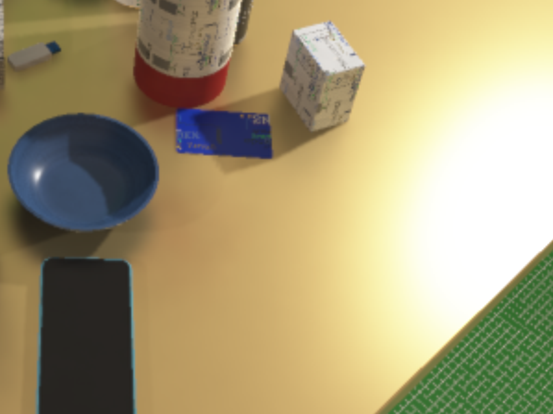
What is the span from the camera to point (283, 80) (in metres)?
1.092

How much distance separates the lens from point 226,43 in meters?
1.030

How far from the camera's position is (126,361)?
2.907 feet

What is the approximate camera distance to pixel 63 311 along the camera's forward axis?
2.963 ft

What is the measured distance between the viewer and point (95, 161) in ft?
3.301

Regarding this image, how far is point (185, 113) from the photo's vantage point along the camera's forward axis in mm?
1063

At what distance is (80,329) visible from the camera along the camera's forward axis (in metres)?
0.896
